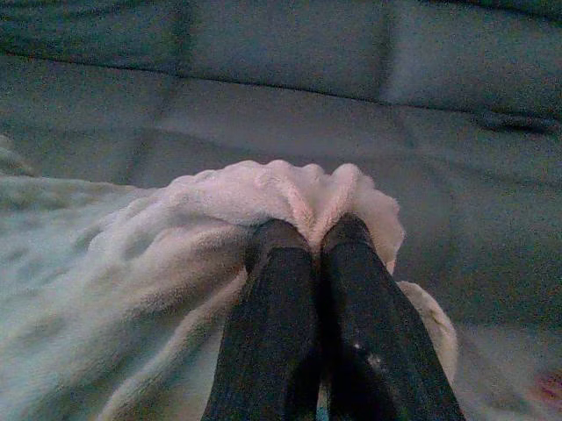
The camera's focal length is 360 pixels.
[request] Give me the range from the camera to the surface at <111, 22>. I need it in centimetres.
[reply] approximately 88.6 cm
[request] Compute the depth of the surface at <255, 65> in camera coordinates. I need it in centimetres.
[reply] approximately 94.7 cm
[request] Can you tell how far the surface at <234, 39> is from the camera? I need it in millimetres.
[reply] approximately 935 mm
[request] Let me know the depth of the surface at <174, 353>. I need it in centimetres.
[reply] approximately 8.4 cm
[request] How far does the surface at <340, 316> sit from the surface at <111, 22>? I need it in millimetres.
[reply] approximately 1047 mm
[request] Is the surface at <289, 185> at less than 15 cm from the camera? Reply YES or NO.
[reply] YES
